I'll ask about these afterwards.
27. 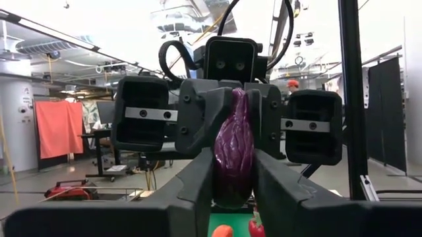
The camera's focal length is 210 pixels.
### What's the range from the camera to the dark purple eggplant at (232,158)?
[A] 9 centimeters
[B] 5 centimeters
A

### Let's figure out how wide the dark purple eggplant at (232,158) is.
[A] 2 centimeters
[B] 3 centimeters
A

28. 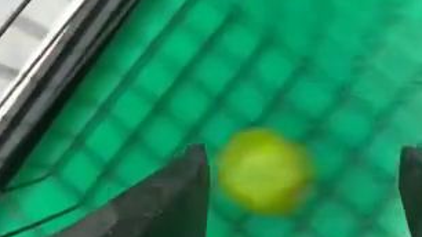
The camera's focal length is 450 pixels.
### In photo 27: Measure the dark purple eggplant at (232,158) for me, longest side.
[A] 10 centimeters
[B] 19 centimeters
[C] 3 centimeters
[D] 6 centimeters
D

